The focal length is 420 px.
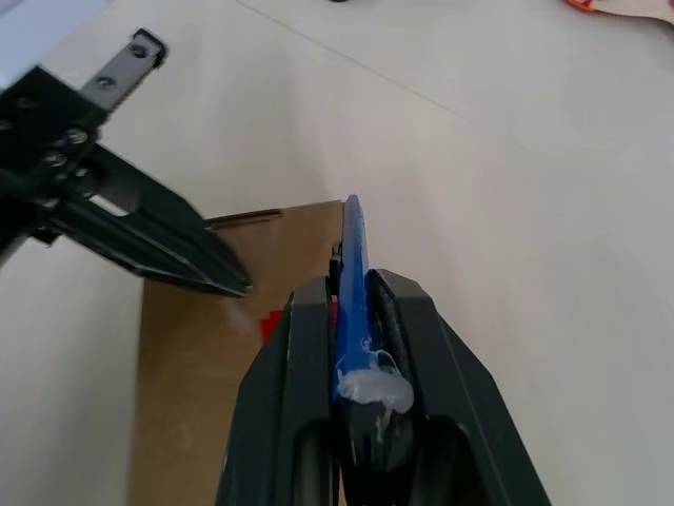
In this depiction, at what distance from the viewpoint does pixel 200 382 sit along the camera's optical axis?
15.2cm

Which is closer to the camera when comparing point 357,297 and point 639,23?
point 357,297

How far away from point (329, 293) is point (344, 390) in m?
0.025

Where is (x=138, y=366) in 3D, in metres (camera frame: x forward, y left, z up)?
(0.156, 0.072, -0.043)

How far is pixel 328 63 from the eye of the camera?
1.026ft

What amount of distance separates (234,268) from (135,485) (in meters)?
0.082

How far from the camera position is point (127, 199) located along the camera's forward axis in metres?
0.153

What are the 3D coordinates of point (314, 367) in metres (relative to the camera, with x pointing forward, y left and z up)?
(0.063, 0.002, -0.018)

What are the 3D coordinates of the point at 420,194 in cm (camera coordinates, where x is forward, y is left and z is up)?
(25.0, -5.4, 3.4)

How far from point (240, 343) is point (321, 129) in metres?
0.173

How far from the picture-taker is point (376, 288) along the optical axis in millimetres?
84

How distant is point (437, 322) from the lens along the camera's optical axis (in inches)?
2.77

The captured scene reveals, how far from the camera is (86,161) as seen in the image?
0.469ft

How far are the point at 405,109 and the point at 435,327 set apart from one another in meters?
0.245

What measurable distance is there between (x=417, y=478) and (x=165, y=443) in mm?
115

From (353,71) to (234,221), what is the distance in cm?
18.3

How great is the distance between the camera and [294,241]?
0.175 meters

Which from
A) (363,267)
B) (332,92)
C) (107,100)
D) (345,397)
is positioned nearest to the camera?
(345,397)

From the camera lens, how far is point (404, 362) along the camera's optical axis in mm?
65

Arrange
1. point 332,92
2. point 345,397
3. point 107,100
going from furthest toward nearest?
point 332,92 → point 107,100 → point 345,397

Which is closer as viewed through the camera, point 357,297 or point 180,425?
point 357,297

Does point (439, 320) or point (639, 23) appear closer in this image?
point (439, 320)

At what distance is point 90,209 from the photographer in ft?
0.451
